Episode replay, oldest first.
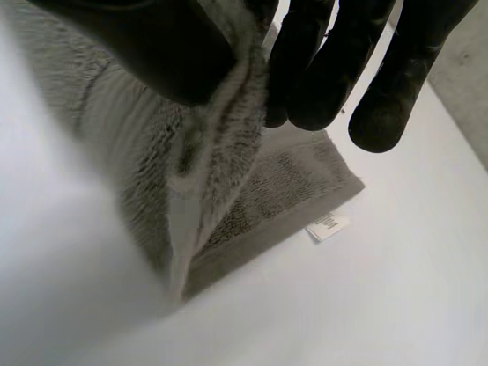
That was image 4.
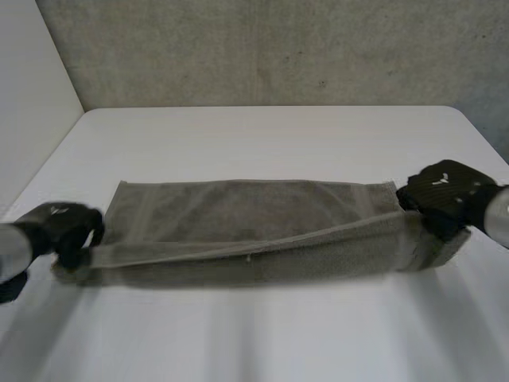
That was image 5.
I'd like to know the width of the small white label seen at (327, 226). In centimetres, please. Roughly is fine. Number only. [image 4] 2
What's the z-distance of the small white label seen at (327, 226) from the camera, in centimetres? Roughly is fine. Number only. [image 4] 32
